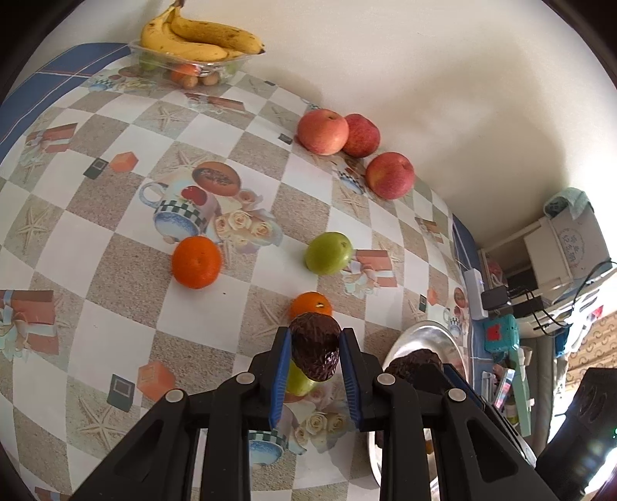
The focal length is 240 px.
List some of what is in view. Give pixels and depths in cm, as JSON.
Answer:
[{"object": "dark wrinkled fruit", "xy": [314, 351], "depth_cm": 11.5}]

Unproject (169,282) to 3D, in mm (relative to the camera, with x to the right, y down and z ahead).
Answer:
(-113, 9, 163)

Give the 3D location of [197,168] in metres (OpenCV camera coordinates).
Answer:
(-0.116, -0.104, 0.204)

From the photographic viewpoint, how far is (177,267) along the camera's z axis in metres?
0.149

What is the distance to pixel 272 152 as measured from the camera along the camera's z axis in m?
0.263

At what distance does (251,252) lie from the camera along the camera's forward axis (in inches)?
8.34

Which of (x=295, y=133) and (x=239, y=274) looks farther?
(x=295, y=133)

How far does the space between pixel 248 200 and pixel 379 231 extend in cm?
18.2

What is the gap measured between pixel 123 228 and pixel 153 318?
82 mm

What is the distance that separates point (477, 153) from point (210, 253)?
571mm

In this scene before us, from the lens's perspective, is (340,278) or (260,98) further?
(260,98)

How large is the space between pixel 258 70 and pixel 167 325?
1.438 ft

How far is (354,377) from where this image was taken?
0.080 meters

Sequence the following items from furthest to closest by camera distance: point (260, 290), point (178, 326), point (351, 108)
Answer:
1. point (351, 108)
2. point (260, 290)
3. point (178, 326)

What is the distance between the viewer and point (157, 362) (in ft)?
0.452

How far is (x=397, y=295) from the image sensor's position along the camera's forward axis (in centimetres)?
29.9

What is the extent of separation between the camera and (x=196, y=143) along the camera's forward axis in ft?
0.691

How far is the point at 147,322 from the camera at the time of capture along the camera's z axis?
0.143m
